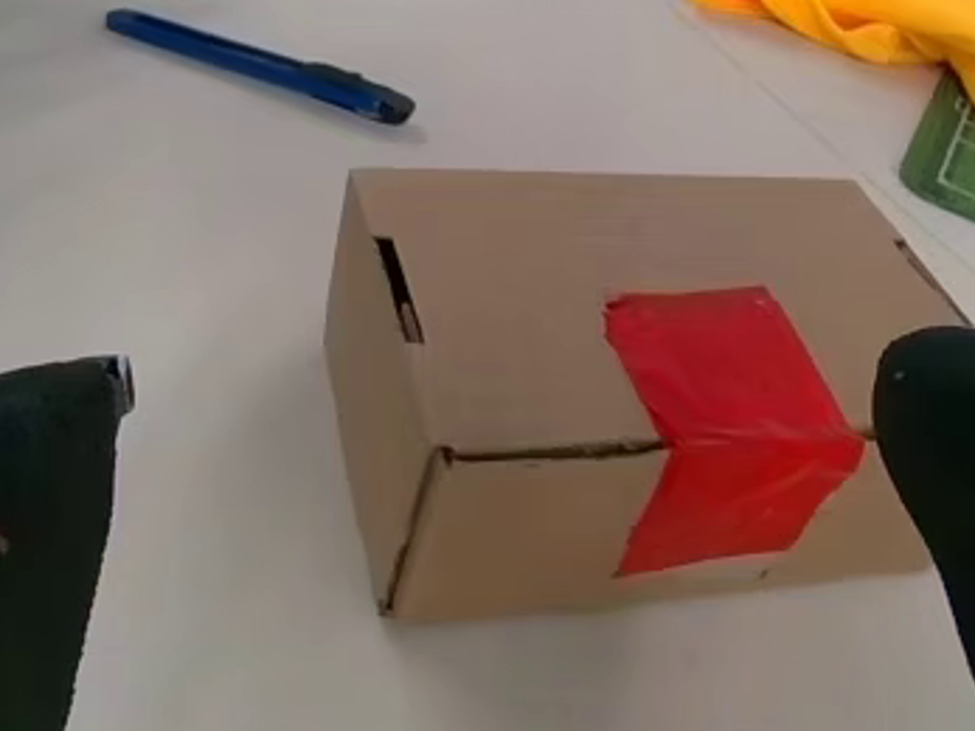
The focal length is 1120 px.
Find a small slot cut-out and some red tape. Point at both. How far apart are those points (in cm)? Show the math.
Small slot cut-out: pixel (386, 246), depth ≈ 23.2 cm
Red tape: pixel (723, 372), depth ≈ 22.1 cm
Difference across the image ≈ 7.2 cm
Depth difference = 23.2 - 22.1 = 1.1 cm
Distance = √(difference across the image² + depth difference²) = √(7.2² + 1.1²) = 7.3 cm
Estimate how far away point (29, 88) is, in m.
0.376
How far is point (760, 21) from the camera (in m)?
0.551
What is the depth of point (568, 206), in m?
0.253
